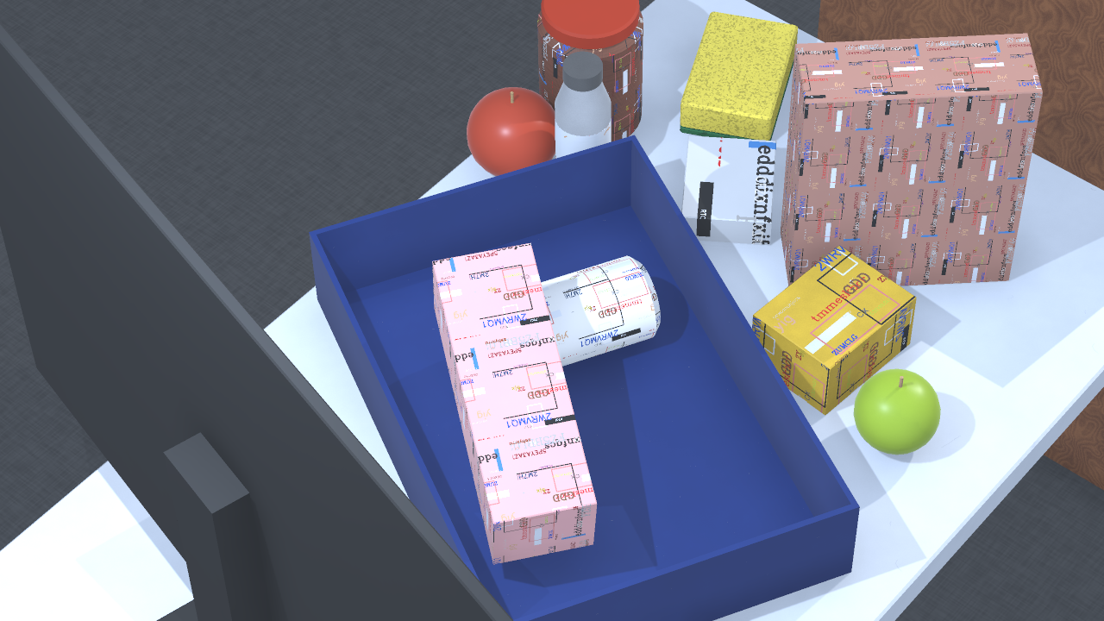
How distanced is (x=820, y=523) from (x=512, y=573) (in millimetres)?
218

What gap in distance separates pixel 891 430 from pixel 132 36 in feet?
5.04

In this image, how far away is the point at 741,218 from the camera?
6.401 feet

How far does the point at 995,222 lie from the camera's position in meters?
1.89

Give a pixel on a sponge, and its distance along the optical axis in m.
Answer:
(738,78), 2.042 m

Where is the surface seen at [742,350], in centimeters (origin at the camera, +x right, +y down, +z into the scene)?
(13.6, 2.9, 183.6)

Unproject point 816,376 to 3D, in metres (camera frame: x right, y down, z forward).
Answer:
(0.189, 0.047, 1.835)

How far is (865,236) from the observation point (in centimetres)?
189.4

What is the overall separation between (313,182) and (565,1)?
3.239 ft

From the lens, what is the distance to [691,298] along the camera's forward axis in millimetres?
1915

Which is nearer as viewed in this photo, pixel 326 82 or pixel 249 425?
pixel 249 425

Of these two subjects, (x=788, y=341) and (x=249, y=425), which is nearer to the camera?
(x=249, y=425)

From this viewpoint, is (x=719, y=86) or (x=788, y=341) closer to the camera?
(x=788, y=341)

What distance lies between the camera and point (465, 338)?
5.736 feet

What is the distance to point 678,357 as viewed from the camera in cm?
189.1

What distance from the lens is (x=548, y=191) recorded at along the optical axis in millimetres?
1944

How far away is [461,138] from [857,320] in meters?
1.18

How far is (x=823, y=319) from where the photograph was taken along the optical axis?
1.85 meters
